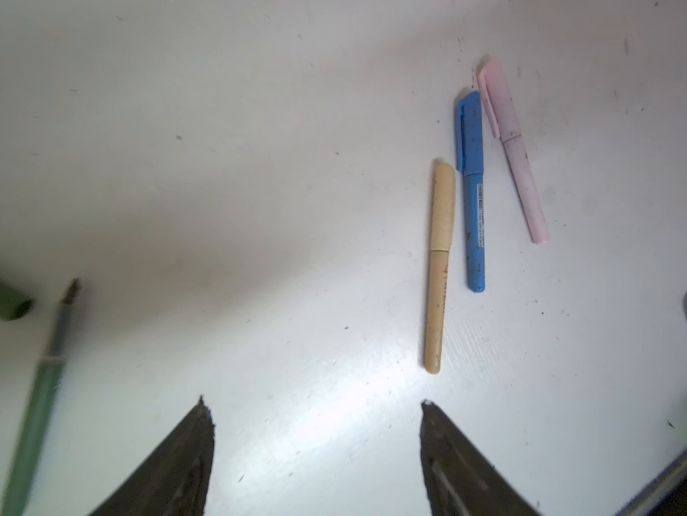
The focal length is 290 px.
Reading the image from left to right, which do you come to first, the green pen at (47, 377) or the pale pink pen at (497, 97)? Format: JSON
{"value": "the green pen"}
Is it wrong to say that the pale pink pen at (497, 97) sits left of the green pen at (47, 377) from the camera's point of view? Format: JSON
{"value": "yes"}
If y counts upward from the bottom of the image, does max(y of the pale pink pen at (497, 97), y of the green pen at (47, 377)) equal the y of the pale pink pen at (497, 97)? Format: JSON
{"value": "yes"}
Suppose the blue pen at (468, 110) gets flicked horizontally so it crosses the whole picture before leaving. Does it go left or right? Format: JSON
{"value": "left"}
